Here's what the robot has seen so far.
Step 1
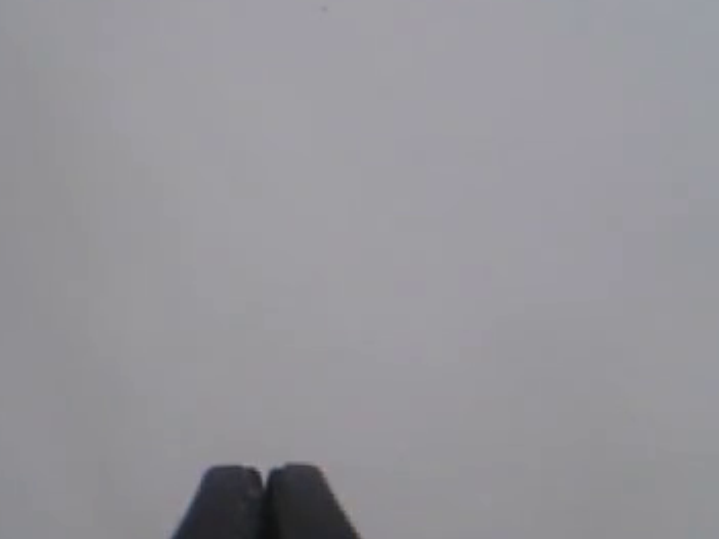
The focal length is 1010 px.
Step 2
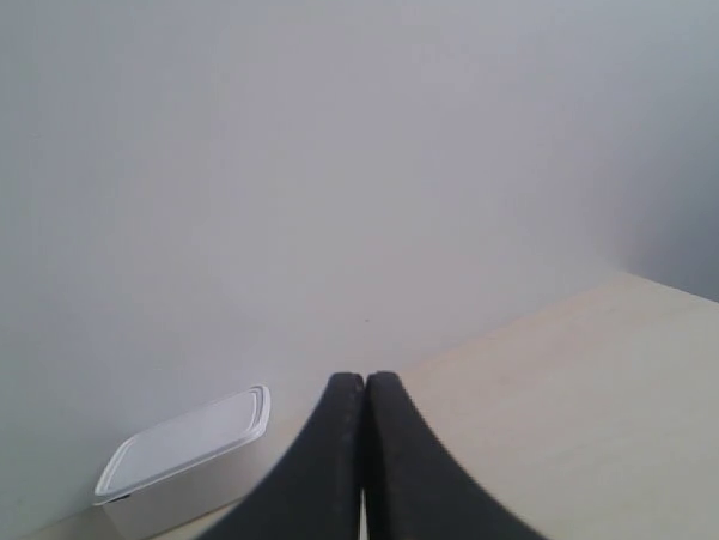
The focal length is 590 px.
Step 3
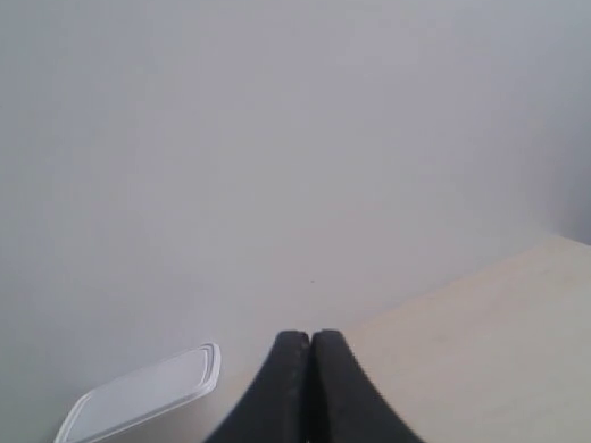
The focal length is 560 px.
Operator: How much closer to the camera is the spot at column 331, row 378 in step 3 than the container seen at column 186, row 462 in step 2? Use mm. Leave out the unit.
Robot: 489
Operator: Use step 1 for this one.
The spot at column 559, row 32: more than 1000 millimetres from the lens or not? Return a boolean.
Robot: False
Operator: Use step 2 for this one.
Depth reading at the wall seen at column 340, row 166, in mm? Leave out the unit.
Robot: 606
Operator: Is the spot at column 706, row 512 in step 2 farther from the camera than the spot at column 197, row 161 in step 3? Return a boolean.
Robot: False
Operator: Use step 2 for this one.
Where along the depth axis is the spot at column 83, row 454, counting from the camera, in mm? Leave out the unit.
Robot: 655
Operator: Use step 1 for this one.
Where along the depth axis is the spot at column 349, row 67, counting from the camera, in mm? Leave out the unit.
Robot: 566
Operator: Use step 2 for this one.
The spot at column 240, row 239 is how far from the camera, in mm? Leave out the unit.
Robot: 605
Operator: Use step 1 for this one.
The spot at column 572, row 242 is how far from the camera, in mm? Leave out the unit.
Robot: 592
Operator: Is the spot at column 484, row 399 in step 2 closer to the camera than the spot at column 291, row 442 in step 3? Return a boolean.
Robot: False
